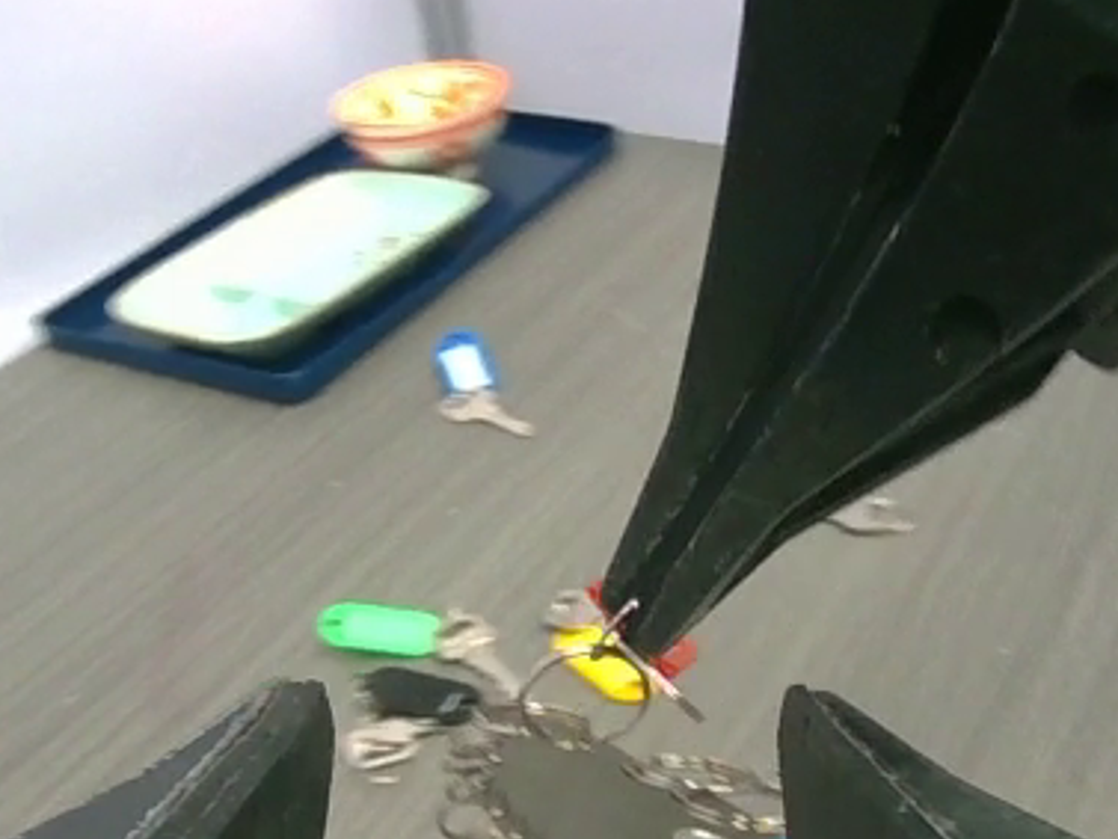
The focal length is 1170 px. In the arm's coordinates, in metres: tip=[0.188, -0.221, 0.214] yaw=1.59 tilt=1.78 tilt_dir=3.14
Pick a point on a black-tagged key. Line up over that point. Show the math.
Black-tagged key: pixel (410, 695)
Where the gripper would land: below the image
Error right in the image: about -0.080 m
Error up in the image: about 0.200 m
Image right, in the arm's axes = (cos(yaw), sin(yaw)) = (cos(1.59), sin(1.59)) = (-0.019, 1.000)
Image up, in the arm's axes = (-sin(yaw), cos(yaw)) = (-1.000, -0.019)
Move = error right * image right + error up * image up = -0.080 * (-0.019, 1.000) + 0.200 * (-1.000, -0.019) = (-0.198, -0.084) m
Target = tip + move = (0.188, -0.221) + (-0.198, -0.084) = (-0.010, -0.305) m
Length of the move = sqrt((-0.198)^2 + (-0.084)^2) = 0.215 m
Lined up to begin with (within 0.02 m)? 0.215 >= 0.02, so no
